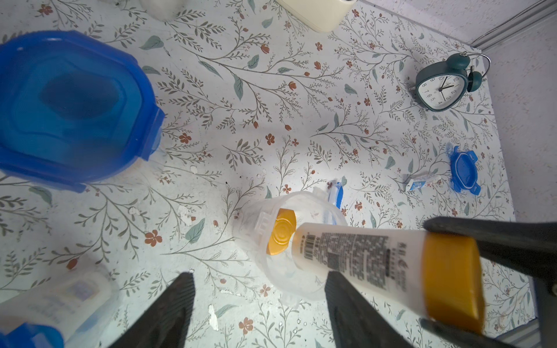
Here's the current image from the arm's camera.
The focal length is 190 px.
hand-frame displacement to the blue lid at (74, 85) - Left 12.1 centimetres, then up 7.9 centimetres, then forward 7.1 centimetres.
the small toothpaste tube at (416, 183) sideways distance from gripper - Right 29.5 centimetres.
the small toothpaste tube at (416, 183) distance along gripper axis - 26.5 centimetres.
